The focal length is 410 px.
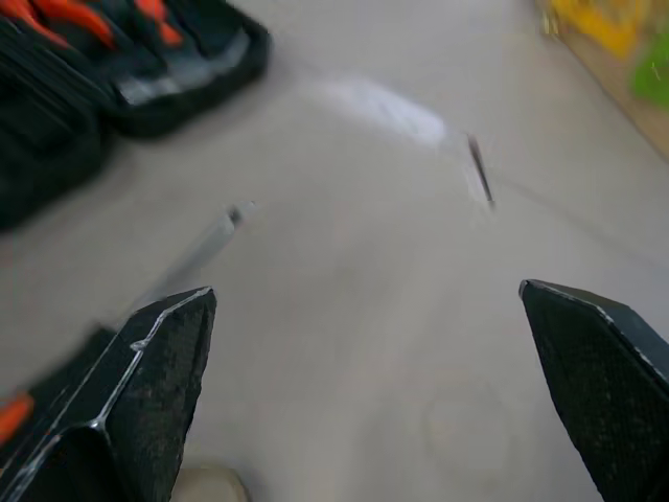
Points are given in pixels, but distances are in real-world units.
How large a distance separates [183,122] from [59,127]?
0.074 meters

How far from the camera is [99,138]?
0.253 meters

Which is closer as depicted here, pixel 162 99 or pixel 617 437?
pixel 617 437

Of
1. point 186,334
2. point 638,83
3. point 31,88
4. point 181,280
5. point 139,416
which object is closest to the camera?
point 139,416

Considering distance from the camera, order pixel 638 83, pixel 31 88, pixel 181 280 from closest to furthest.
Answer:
pixel 181 280
pixel 31 88
pixel 638 83

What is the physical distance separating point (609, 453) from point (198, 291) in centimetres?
8.5

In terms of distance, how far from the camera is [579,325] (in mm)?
77

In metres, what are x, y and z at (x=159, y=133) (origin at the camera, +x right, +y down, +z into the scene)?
(-0.112, -0.077, 0.274)

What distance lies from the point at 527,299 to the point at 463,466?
0.107 meters

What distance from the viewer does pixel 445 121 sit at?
0.305 meters

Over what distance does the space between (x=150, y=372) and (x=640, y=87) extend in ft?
1.241

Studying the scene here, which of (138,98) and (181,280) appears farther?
(138,98)

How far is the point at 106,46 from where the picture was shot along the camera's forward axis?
29.8 centimetres

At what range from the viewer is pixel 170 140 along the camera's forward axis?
27.6 cm

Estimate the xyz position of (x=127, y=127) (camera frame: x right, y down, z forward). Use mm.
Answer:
(-129, -78, 265)

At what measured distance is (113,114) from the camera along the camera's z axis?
0.851 ft

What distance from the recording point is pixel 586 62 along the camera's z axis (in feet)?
1.114

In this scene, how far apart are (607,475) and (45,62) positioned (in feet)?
1.150

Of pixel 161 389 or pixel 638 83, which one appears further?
pixel 638 83

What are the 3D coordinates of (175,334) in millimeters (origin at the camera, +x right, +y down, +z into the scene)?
(-29, 16, 78)

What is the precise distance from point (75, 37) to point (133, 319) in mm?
318

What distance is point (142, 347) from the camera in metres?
0.066

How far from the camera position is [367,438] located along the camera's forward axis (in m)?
0.178
